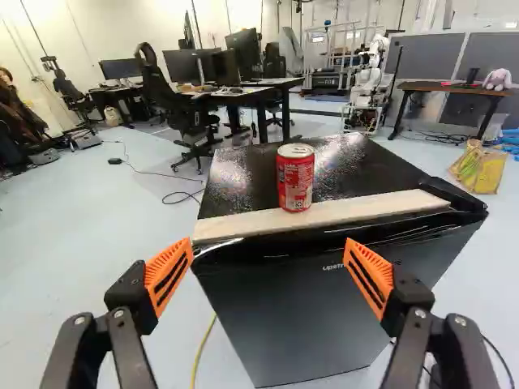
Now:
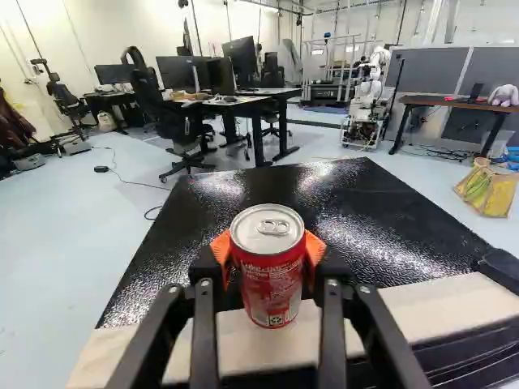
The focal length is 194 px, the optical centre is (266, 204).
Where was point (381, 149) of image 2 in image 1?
[381, 135]
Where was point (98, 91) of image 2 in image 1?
[103, 87]
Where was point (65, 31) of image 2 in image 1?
[68, 27]
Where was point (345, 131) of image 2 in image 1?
[346, 119]
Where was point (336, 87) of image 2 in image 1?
[337, 75]
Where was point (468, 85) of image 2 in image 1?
[464, 70]
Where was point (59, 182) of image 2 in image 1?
[76, 174]
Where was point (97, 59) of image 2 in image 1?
[101, 54]
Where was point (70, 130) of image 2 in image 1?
[79, 125]
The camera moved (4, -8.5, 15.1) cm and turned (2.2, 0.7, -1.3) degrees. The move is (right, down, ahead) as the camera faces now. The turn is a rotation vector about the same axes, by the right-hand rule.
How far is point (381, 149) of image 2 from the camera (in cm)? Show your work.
Same point in image 1: (381, 135)
Lens distortion: small
Corrected for the turn = (381, 135) rotated by (-2.2, -0.7, 1.3) degrees = (378, 146)
Disparity in x = 378 - 381 = -3 px, too small to triangulate
Depth by eye ≈ 272.9 cm
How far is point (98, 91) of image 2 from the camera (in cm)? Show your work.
Same point in image 1: (103, 87)
Lens distortion: small
Corrected for the turn = (103, 87) rotated by (-2.2, -0.7, 1.3) degrees = (105, 92)
Disparity in x = 105 - 98 = 7 px, too small to triangulate
Depth by eye ≈ 427.8 cm
